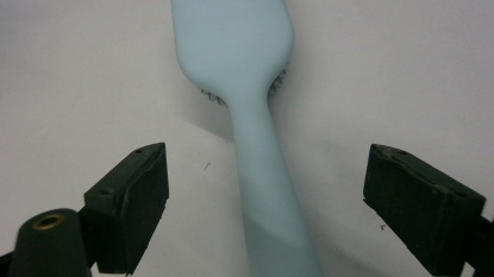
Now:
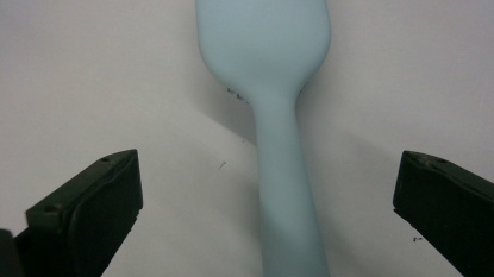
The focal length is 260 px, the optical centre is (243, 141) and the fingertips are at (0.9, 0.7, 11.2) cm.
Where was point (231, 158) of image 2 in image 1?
[215, 159]
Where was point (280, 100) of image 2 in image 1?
[251, 94]
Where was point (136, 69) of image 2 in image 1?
[125, 91]
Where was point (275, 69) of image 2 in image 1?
[244, 67]
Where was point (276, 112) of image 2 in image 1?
[248, 104]
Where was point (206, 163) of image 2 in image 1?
[192, 166]
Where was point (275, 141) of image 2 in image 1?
[249, 131]
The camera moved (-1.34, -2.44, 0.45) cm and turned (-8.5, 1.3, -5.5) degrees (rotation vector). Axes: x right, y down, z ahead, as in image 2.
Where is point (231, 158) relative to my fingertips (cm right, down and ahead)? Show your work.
Same point in image 1: (215, 159)
Lens distortion: small
Without the rotation = (215, 159) rotated by (8.5, -1.3, 5.5) degrees = (209, 117)
Shift in y = 117 - 158 = -41 px
Pixels from centre = 117 - 141 = -24 px
Depth = (focal length · move down - pixels from centre · move ahead) / shift = (260 · (-2.44) - (-24) · 0.45) / (-41) = (-634.4 - (-10.8)) / (-41) = -623.6 / (-41) = 15.2 cm
Right of the camera = (x - centre x) · depth / focal length = (231 - 243) · 15.2 / 260 = -0.7 cm
Down from the camera = (y - centre y) · depth / focal length = (158 - 141) · 15.2 / 260 = 1.0 cm
Offset = (right, down, depth) - fingertips = (-0.7, 1.0, 15.2) - (0.9, 0.7, 11.2) = (-1.6, 0.3, 4.0) cm
Would the fingertips close on that exact spot? no
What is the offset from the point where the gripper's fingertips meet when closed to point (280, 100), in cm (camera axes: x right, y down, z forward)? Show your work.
Same point in image 1: (251, 94)
Lens distortion: small
Without the rotation = (251, 94) rotated by (8.5, -1.3, 5.5) degrees = (252, 54)
Shift in y = 54 - 100 = -46 px
Pixels from centre = 54 - 141 = -87 px
Depth = (focal length · move down - pixels from centre · move ahead) / shift = (260 · (-2.44) - (-87) · 0.45) / (-46) = (-634.4 - (-39.15)) / (-46) = -595.25 / (-46) = 12.9 cm
Right of the camera = (x - centre x) · depth / focal length = (280 - 243) · 12.9 / 260 = 1.8 cm
Down from the camera = (y - centre y) · depth / focal length = (100 - 141) · 12.9 / 260 = -2.0 cm
Offset = (right, down, depth) - fingertips = (1.8, -2.0, 12.9) - (0.9, 0.7, 11.2) = (0.9, -2.7, 1.7) cm
Would the fingertips close on that exact spot? no
